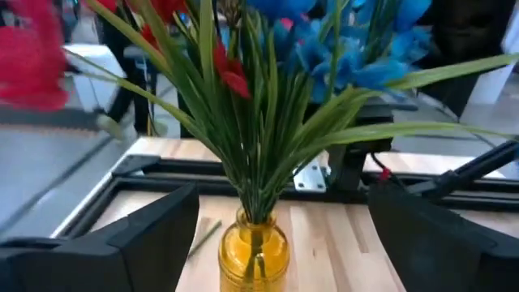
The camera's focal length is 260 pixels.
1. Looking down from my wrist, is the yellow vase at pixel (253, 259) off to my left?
Yes
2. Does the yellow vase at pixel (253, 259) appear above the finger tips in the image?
No
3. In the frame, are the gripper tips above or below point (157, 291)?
Above
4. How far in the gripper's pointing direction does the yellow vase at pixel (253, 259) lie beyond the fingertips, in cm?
6.6
